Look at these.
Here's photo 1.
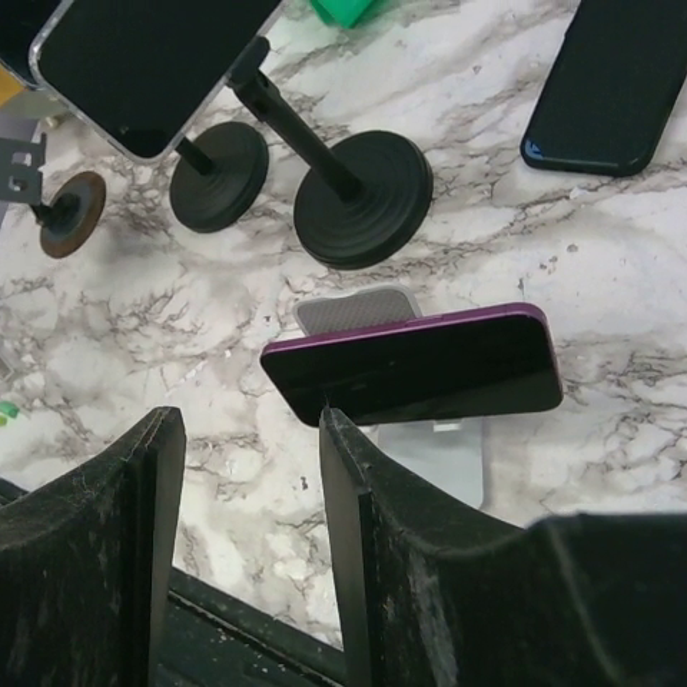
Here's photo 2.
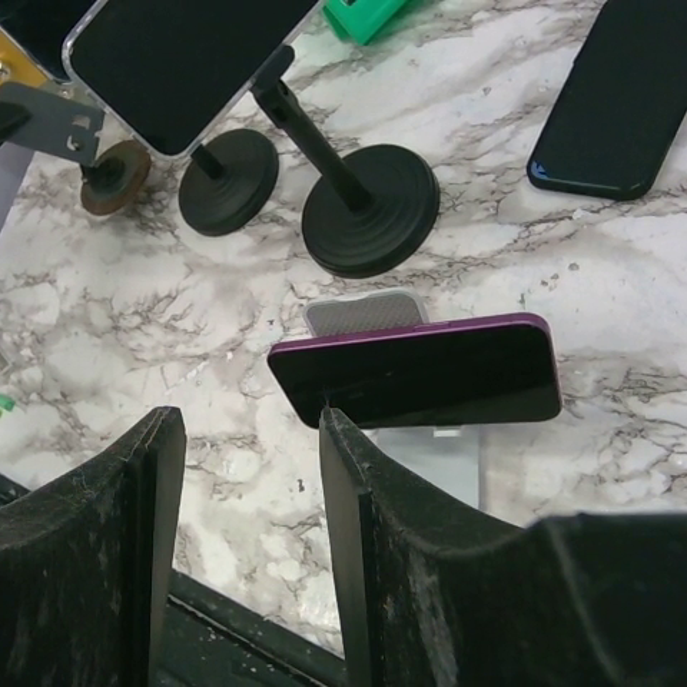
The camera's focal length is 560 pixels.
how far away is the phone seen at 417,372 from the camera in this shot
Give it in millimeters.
288
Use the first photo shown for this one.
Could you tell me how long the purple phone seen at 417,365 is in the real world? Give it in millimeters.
144
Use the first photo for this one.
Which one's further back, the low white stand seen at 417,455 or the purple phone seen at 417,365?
low white stand
